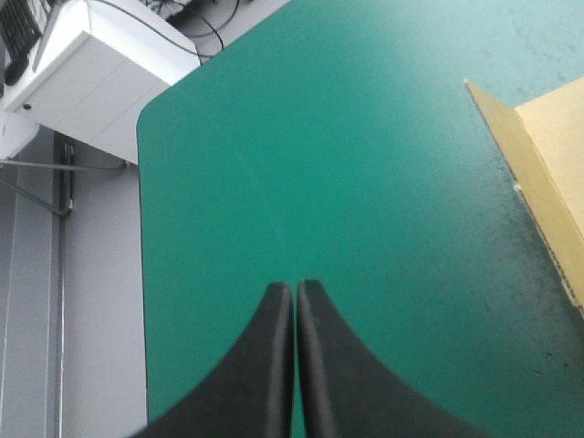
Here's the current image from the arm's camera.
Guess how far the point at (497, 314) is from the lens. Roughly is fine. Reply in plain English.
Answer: The camera is separated from the point at (497, 314) by 32 cm.
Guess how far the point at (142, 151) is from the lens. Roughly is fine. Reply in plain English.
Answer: The camera is separated from the point at (142, 151) by 63 cm.
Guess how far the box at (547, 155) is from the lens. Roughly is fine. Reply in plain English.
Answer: The camera is separated from the box at (547, 155) by 34 cm.
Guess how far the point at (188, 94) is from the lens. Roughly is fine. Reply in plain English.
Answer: The camera is separated from the point at (188, 94) by 61 cm.
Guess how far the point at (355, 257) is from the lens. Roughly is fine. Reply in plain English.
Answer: The camera is separated from the point at (355, 257) by 39 cm.
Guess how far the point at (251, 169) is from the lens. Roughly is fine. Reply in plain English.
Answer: The camera is separated from the point at (251, 169) by 49 cm.
